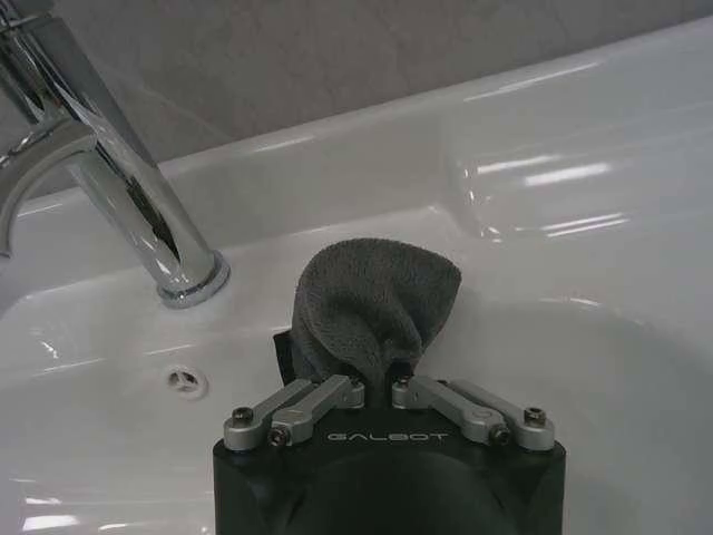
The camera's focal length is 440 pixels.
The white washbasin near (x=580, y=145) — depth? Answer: 26.1 centimetres
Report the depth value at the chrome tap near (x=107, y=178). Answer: 23.2 centimetres
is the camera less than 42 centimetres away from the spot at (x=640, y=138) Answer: yes
